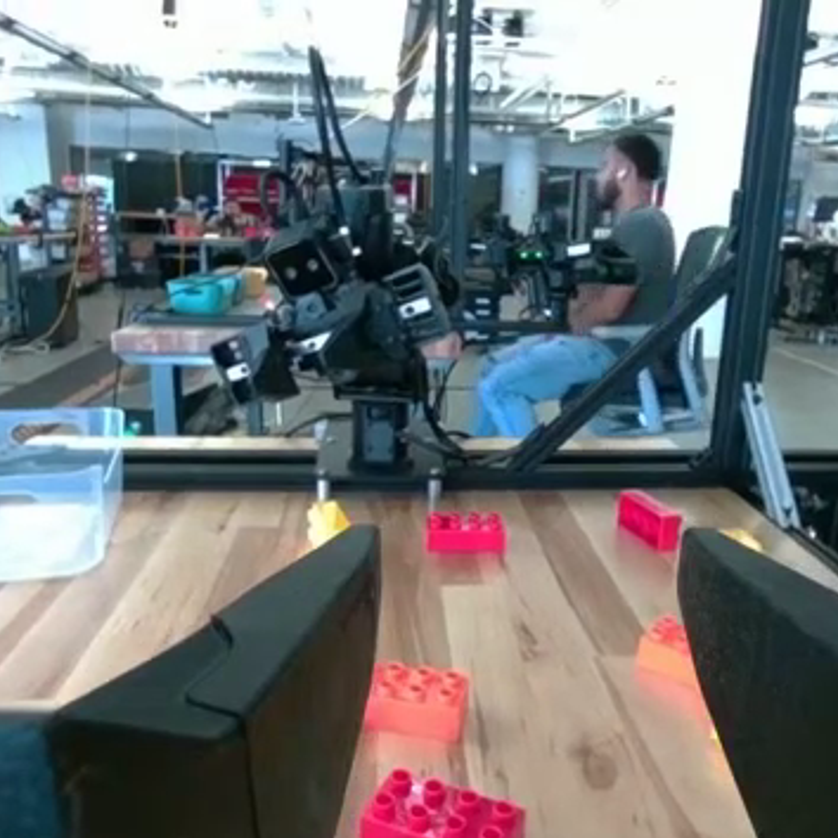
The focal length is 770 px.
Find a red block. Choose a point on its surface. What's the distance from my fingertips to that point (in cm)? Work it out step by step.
Where the fingertips would meet: at (545, 567), depth ≈ 11.0 cm
Red block: at (429, 815), depth ≈ 32.1 cm
Forward = object depth - fingertip depth = 32.1 - 11.0 = 21.1 cm
Right of the fingertips ≈ -2.9 cm
Down from the fingertips ≈ 14.2 cm
Distance = sqrt(forward^2 + right^2 + down^2) = sqrt(21.1^2 + (-2.9)^2 + 14.2^2) = 25.6 cm
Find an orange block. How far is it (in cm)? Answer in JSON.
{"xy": [666, 659], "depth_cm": 46.5}
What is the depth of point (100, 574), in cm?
56.3
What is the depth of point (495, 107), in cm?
429.9
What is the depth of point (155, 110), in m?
4.466
